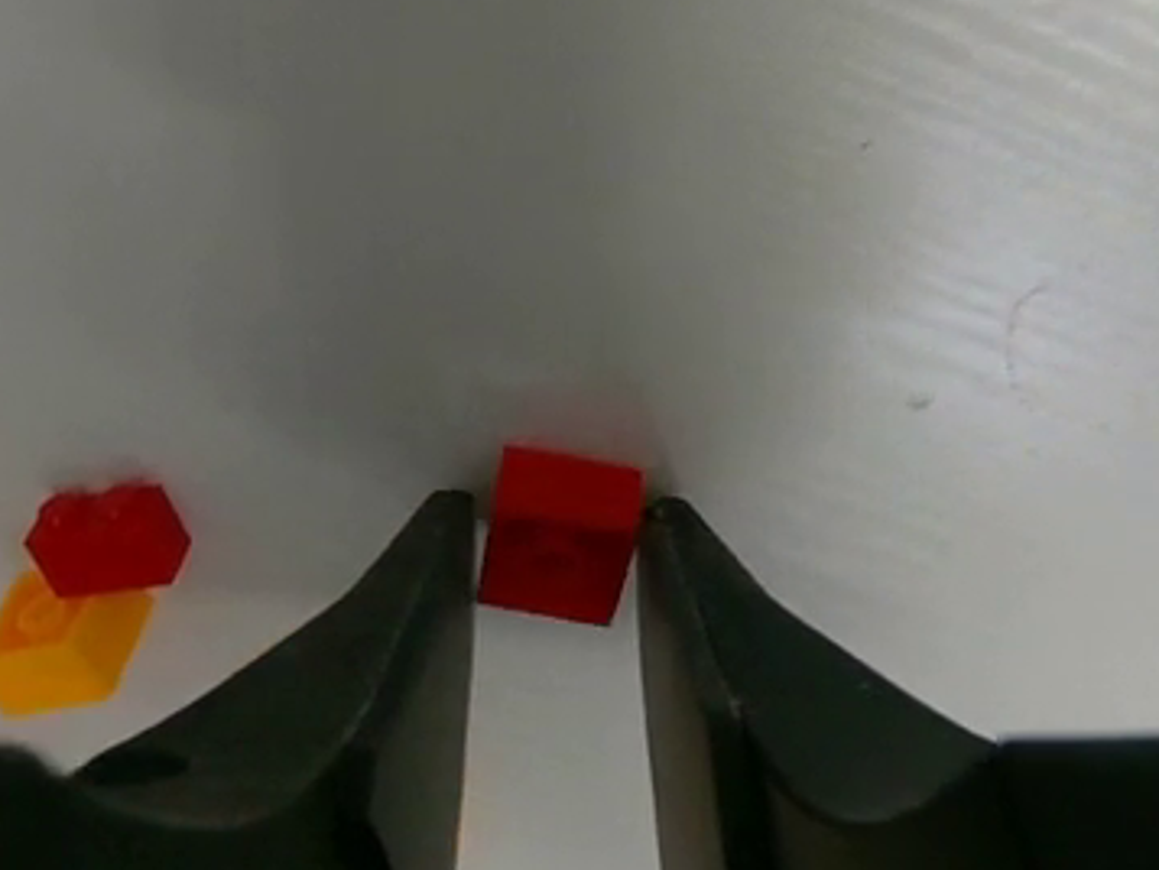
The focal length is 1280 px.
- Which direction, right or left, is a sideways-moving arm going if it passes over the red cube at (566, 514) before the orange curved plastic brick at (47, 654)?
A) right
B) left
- B
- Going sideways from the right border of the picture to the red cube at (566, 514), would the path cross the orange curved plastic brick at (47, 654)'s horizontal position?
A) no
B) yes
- A
